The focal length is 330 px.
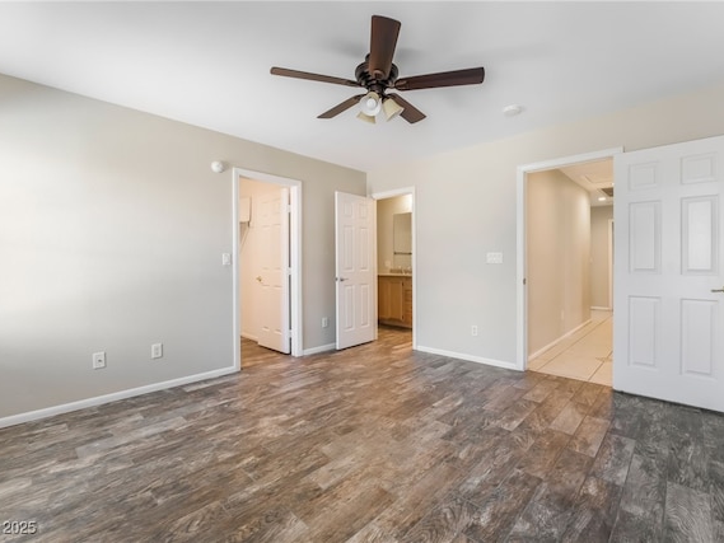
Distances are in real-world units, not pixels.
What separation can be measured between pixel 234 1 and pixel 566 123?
2.97 m

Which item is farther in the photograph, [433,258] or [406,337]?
[406,337]

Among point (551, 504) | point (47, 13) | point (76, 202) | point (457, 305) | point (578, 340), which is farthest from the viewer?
point (578, 340)

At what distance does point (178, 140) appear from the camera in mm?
3189

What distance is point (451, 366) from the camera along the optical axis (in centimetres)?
366

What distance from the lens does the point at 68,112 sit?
2.65m

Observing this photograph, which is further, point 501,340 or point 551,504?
point 501,340

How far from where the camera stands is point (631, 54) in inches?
81.4

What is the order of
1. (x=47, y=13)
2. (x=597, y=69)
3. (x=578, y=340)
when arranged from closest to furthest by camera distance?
(x=47, y=13) < (x=597, y=69) < (x=578, y=340)

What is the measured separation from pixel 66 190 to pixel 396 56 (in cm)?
267

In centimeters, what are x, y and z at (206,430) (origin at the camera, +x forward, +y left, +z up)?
(235, 107, -111)

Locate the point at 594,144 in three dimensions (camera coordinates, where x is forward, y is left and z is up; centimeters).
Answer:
(299, -214, 116)

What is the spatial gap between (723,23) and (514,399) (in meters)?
2.73

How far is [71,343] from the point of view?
268 centimetres

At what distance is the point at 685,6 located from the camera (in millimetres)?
1684

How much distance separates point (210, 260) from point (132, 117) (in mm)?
1379

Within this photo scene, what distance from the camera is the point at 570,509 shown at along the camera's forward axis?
59.8 inches

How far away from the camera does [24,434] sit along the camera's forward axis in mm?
2327

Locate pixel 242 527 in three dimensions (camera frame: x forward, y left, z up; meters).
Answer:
(1.48, 0.52, -1.12)

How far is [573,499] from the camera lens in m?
1.58

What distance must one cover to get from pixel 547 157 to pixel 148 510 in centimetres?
400

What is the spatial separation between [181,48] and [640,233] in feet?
12.1

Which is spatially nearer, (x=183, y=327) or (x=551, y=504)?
(x=551, y=504)
